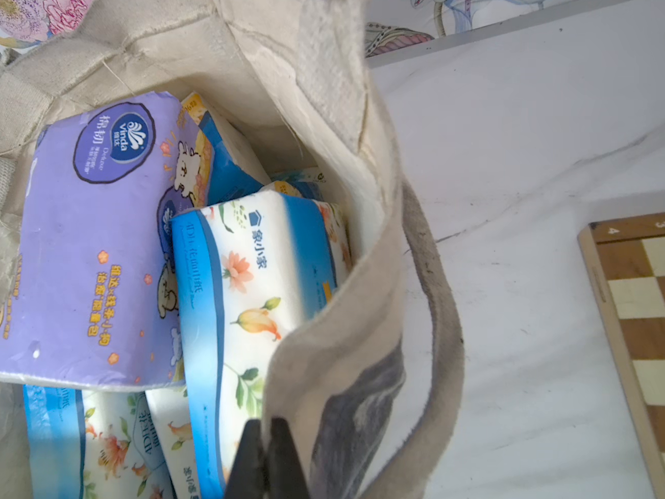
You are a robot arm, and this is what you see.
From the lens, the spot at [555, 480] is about 29.5 cm away.
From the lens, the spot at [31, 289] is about 13.7 cm away.
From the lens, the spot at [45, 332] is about 13.1 cm away.
